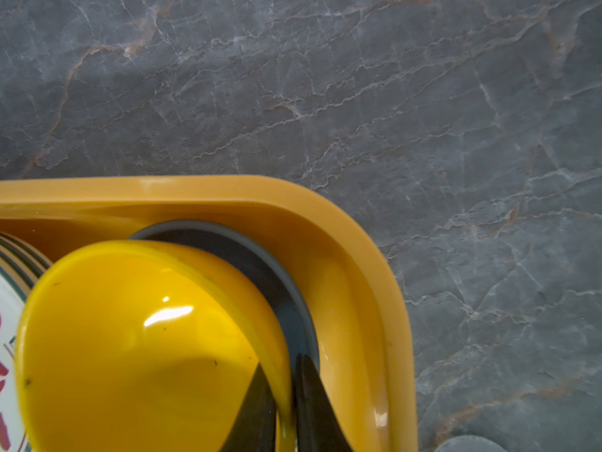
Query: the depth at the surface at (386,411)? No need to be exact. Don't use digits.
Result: seventy-nine millimetres
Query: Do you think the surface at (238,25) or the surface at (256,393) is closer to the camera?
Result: the surface at (256,393)
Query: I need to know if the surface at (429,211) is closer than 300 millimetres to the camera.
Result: yes
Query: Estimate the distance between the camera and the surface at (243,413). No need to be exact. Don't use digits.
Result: sixty-six millimetres
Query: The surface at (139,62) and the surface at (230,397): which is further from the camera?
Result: the surface at (139,62)
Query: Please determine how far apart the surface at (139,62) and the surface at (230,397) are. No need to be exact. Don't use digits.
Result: one hundred ninety-three millimetres
